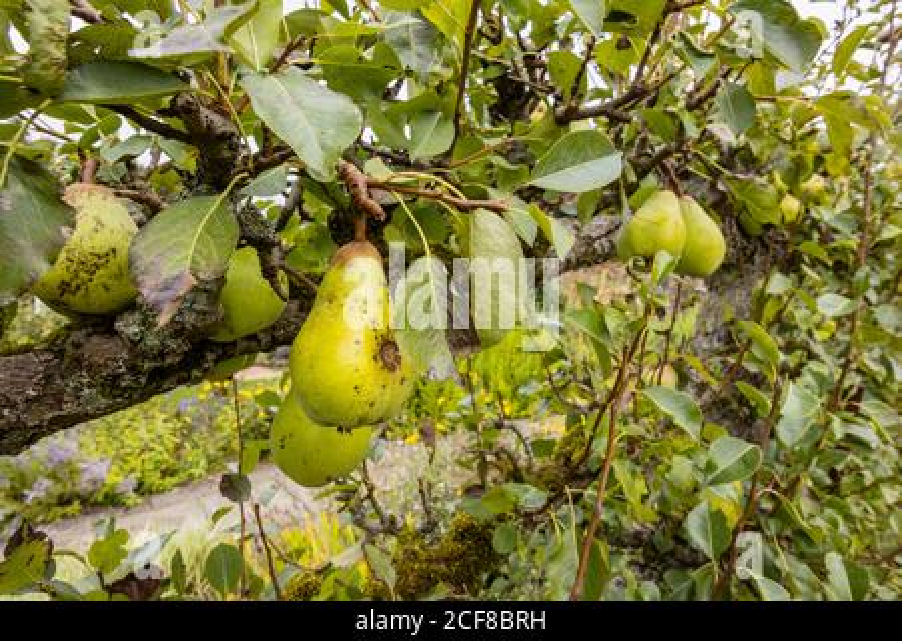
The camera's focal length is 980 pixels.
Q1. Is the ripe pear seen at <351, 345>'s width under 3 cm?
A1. No.

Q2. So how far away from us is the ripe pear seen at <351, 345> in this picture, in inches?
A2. About 20.7 in from the camera.

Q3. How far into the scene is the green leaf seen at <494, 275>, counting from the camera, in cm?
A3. The camera is 51.2 cm from the green leaf seen at <494, 275>.

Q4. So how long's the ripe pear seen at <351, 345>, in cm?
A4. I make the ripe pear seen at <351, 345> about 10.0 cm.

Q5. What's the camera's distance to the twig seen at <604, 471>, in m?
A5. 0.680 m, roughly.

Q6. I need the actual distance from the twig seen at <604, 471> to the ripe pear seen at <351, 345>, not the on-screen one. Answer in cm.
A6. Best guess: 24.1 cm.

